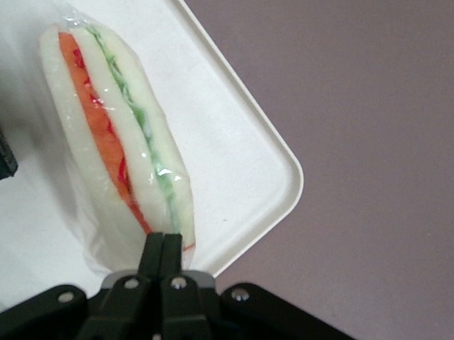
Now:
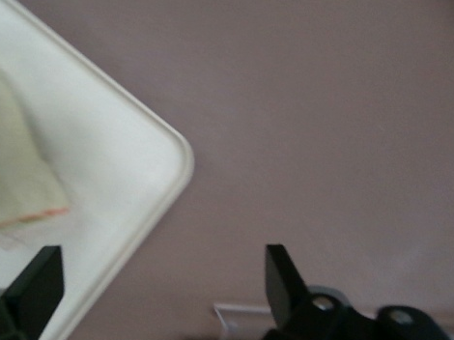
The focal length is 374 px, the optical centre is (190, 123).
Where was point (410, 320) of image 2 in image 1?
on the gripper
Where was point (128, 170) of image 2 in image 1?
[231, 184]
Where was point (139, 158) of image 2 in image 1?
[245, 174]
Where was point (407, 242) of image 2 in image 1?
out of view
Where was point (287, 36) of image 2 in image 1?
[416, 75]
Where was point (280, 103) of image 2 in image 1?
[392, 144]
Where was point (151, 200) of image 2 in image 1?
[245, 219]
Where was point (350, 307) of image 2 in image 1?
on the gripper
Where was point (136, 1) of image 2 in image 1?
[281, 8]
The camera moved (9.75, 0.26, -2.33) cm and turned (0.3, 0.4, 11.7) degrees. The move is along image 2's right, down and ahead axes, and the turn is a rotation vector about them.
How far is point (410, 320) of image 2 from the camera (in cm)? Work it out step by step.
Same point in image 1: it moves with the camera, so can't triangulate
Depth ≈ 8.8 cm
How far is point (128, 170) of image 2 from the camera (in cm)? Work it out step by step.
Same point in image 1: (231, 184)
Lens distortion: small
Without the rotation = (231, 184) rotated by (-0.3, -0.4, -11.7) degrees = (240, 177)
Shift in x = 240 - 128 = 112 px
Pixels from centre = 240 - 190 = 50 px
Depth = (focal length · move right - pixels from centre · move ahead) / shift = (374 · 9.75 - 50 · (-2.33)) / 112 = (3646.5 - (-116.5)) / 112 = 3763 / 112 = 33.6 cm
